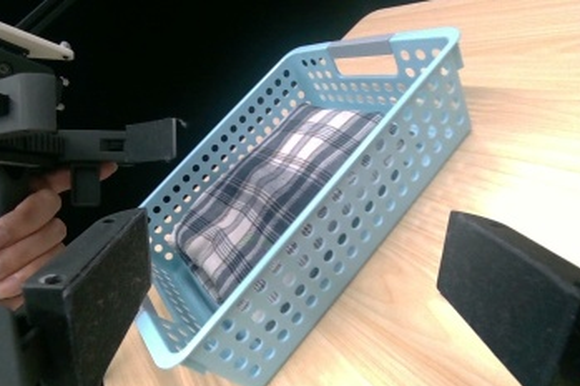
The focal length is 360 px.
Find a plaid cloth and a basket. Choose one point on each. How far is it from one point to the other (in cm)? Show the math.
Plaid cloth: pixel (245, 210), depth ≈ 31.1 cm
Basket: pixel (233, 340), depth ≈ 22.1 cm
Difference across the image ≈ 7.7 cm
Depth difference = 31.1 - 22.1 = 9.0 cm
Distance = sqrt(difference across the image^2 + depth difference^2) = sqrt(7.7^2 + 9.0^2) = 11.8 cm
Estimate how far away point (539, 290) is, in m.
0.064
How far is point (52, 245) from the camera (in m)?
0.233
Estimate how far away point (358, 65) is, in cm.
46.6
